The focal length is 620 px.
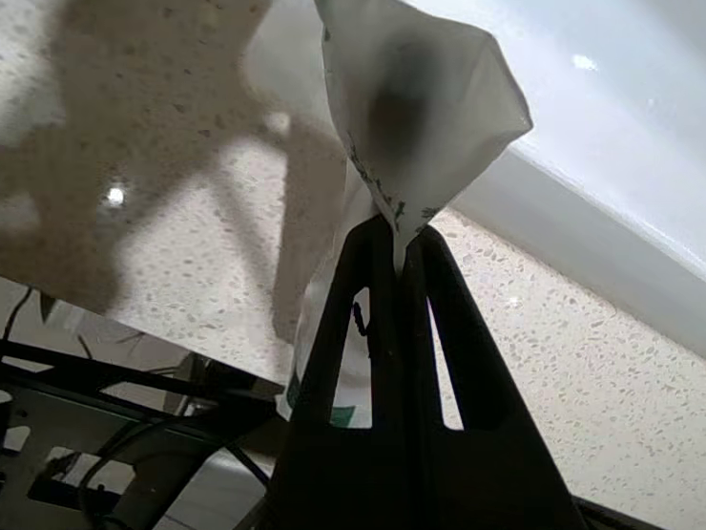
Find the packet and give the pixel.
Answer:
(412, 107)

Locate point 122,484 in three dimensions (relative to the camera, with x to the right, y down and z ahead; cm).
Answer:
(-14.7, 14.0, 39.3)

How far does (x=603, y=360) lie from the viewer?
1.103ft

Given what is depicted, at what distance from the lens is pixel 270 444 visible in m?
0.403

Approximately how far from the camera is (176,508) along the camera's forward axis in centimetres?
40.3

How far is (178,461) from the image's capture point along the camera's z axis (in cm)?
38.4

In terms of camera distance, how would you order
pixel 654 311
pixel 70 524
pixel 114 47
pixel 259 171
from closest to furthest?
pixel 114 47
pixel 259 171
pixel 654 311
pixel 70 524

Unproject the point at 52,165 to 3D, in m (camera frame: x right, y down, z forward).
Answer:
(-0.115, -0.038, 0.236)

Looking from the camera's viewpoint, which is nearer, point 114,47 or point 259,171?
point 114,47

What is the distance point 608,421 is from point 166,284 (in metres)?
0.265

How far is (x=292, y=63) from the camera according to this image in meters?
0.225

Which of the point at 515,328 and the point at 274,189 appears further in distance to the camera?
the point at 515,328

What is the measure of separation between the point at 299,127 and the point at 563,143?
0.226 m

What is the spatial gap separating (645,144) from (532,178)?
0.304 ft

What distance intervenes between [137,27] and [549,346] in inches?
9.55

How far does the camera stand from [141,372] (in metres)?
0.384

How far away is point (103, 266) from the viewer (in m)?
0.267

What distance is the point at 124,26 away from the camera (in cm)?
20.9
